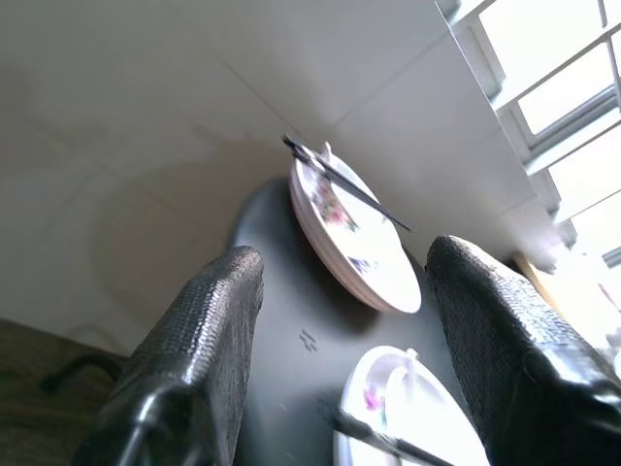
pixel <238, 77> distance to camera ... 50.4 cm
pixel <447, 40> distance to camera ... 51.3 cm
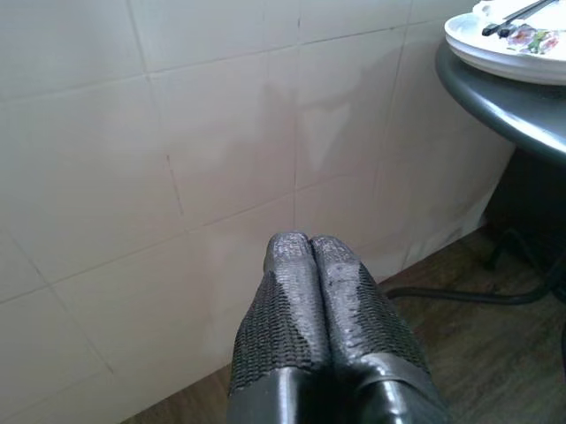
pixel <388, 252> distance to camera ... 92.6 cm
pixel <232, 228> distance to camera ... 57.0 cm
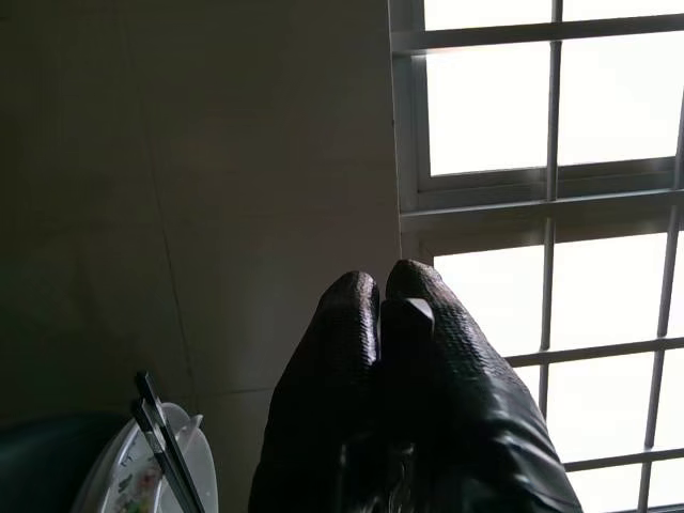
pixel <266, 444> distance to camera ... 6.1 cm
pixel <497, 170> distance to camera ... 57.9 cm
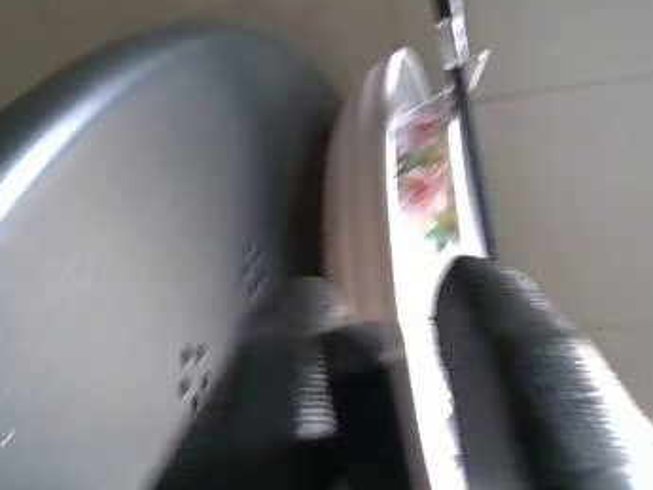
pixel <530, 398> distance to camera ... 6.7 cm
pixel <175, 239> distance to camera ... 20.1 cm
